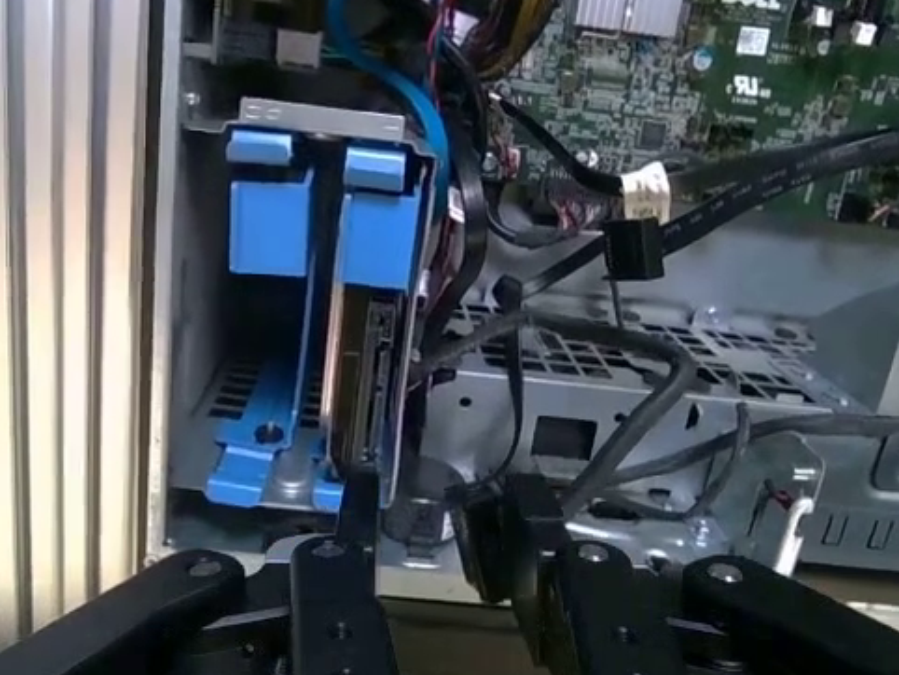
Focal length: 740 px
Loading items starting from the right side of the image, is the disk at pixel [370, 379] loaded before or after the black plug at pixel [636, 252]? After.
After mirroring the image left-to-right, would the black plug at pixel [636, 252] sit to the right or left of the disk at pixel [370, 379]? Left.
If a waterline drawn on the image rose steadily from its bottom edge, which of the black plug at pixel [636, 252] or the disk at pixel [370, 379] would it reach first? The disk.
